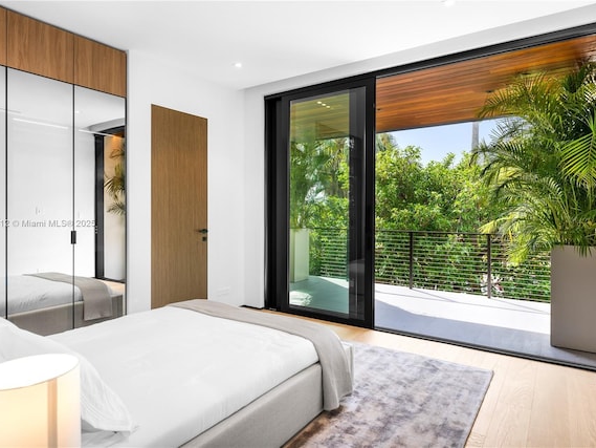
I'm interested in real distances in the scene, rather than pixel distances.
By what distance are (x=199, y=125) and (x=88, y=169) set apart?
1.33 m

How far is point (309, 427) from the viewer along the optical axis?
2.21 metres

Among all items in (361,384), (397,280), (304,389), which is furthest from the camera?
(397,280)

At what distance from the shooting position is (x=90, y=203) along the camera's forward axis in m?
3.48

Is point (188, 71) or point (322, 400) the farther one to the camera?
point (188, 71)

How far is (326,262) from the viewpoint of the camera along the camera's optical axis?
4439 millimetres

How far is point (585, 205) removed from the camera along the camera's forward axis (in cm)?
349

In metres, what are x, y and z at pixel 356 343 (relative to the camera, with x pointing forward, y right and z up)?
(3.63, 0.51, -1.04)

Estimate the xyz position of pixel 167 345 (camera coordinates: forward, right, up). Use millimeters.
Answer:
(2224, -697, -647)

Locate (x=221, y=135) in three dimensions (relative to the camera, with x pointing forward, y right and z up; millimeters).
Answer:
(4700, -860, 989)

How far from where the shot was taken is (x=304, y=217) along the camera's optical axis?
182 inches

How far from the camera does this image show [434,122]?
6.13 meters

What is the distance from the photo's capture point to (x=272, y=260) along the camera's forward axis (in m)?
4.92

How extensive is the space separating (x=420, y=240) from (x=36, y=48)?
5.40m

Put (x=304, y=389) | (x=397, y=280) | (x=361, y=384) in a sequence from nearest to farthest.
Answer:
(x=304, y=389)
(x=361, y=384)
(x=397, y=280)

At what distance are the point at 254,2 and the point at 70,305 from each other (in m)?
2.69

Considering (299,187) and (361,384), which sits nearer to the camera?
(361,384)

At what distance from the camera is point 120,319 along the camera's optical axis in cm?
277

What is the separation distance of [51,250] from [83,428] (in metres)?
2.20

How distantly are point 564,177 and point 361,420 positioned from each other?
106 inches

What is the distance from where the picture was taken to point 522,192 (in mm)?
3987

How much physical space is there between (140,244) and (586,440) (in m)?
3.51

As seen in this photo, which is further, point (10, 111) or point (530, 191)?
point (530, 191)
